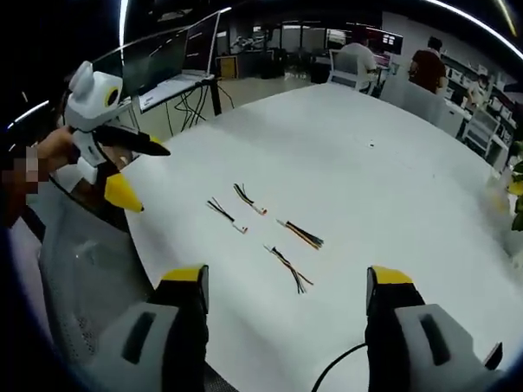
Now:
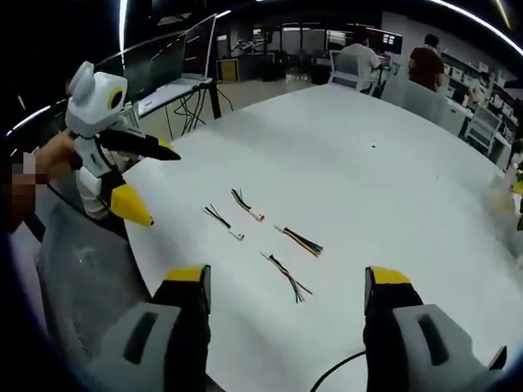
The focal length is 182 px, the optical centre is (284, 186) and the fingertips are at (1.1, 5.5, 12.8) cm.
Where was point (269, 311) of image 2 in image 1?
[272, 302]
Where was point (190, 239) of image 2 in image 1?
[193, 232]
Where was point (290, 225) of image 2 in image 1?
[291, 219]
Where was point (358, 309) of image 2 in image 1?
[359, 307]
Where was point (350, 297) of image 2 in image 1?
[350, 288]
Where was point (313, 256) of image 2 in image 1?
[313, 249]
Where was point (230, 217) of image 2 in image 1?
[233, 211]
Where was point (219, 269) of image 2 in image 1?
[222, 262]
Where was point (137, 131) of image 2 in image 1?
[130, 128]
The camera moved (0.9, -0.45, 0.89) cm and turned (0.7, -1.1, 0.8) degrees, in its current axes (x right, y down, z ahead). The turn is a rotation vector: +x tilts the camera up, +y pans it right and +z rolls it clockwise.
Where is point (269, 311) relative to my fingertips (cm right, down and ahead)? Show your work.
In image 1: (272, 302)
Lens distortion: too large to triangulate
Depth by eye ~ 18.8 cm
Right of the camera ~ -1.8 cm
Down from the camera ~ 15.5 cm
From the fingertips = (right, down, depth) - fingertips = (-1.8, 15.5, 18.8) - (1.1, 5.5, 12.8) = (-2.9, 10.0, 6.0) cm
Is that point where the fingertips would close? no
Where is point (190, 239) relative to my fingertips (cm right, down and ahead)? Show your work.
In image 1: (193, 232)
Lens distortion: too large to triangulate
Depth by eye ~ 26.0 cm
Right of the camera ~ -15.2 cm
Down from the camera ~ 8.6 cm
From the fingertips = (right, down, depth) - fingertips = (-15.2, 8.6, 26.0) - (1.1, 5.5, 12.8) = (-16.3, 3.1, 13.2) cm
Is that point where the fingertips would close? no
